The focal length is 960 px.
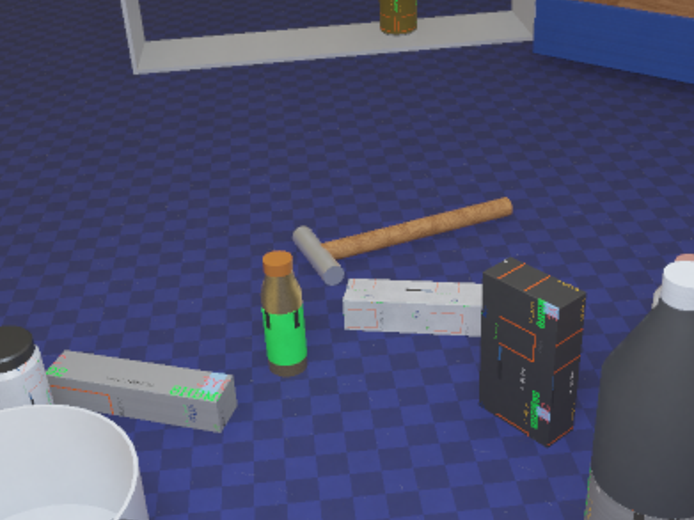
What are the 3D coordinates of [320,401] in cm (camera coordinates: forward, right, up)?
(96.8, -2.7, -14.4)

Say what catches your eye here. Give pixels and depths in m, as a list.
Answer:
- box (412, 307): 1.044 m
- bottle (283, 316): 0.967 m
- hammer (391, 236): 1.211 m

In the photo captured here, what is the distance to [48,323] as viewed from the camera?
111.5cm

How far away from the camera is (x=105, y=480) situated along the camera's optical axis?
82.6 centimetres

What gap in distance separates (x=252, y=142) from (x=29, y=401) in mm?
739

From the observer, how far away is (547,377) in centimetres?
85.5

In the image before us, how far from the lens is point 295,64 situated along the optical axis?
6.018ft

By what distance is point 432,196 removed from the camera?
134.1cm

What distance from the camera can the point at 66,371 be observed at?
0.966 meters

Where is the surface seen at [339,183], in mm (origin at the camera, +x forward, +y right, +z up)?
(1390, -10, 110)

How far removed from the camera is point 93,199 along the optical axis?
4.553 ft

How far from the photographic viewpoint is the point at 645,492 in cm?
60.4
